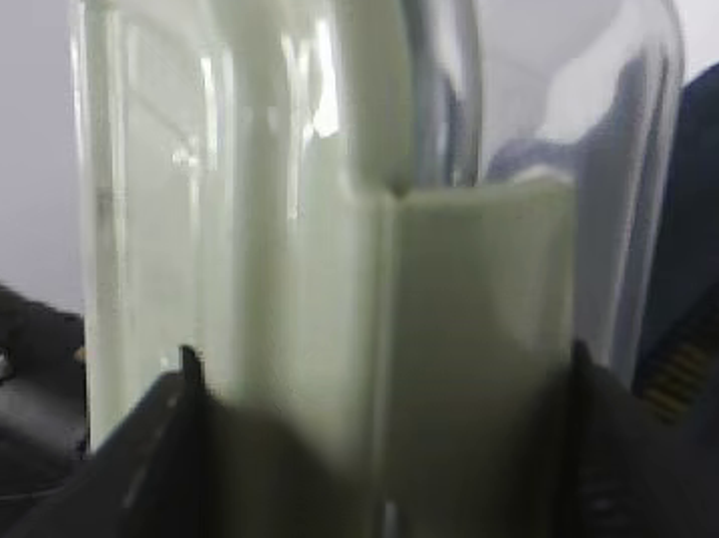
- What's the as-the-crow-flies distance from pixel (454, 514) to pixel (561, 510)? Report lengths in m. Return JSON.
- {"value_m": 0.013}
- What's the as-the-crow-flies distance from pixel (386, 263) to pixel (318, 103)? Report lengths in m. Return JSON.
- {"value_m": 0.017}
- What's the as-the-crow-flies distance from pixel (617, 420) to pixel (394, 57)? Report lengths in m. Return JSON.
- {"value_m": 0.042}
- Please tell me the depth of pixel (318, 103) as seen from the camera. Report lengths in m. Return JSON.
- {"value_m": 0.092}
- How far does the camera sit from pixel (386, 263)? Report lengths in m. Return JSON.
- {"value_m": 0.090}
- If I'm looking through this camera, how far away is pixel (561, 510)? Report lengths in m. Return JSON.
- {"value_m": 0.107}
